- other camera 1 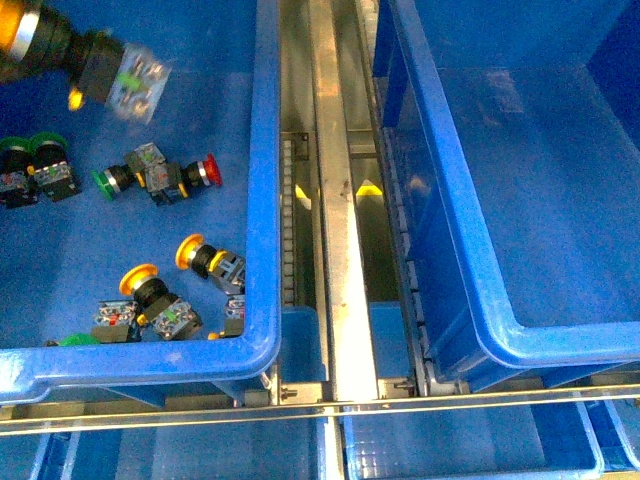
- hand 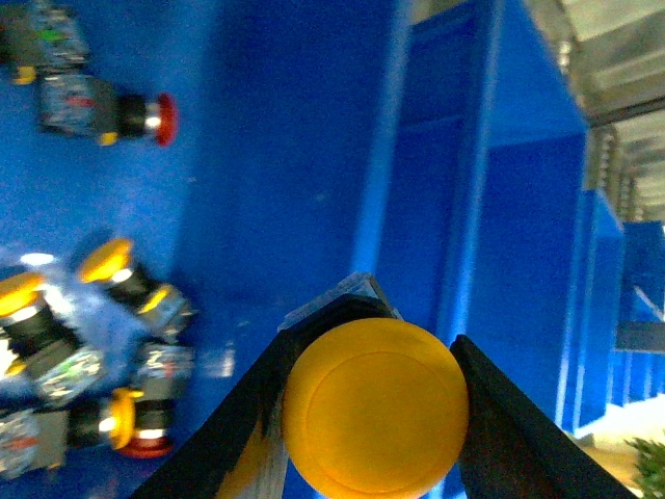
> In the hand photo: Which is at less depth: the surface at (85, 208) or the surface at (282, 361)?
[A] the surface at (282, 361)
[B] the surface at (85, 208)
A
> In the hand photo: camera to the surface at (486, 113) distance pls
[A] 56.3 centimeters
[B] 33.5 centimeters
B
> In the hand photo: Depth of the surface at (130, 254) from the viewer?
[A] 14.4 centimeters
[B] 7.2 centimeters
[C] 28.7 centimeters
C
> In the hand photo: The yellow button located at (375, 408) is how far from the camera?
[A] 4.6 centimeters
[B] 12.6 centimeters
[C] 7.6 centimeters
C
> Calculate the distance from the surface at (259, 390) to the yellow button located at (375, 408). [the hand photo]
2.2 centimeters
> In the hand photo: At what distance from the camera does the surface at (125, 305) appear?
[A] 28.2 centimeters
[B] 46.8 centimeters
A
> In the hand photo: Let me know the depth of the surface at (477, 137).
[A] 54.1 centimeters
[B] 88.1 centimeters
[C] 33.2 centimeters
C
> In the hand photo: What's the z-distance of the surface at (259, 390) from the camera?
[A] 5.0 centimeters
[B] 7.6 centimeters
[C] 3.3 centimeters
B
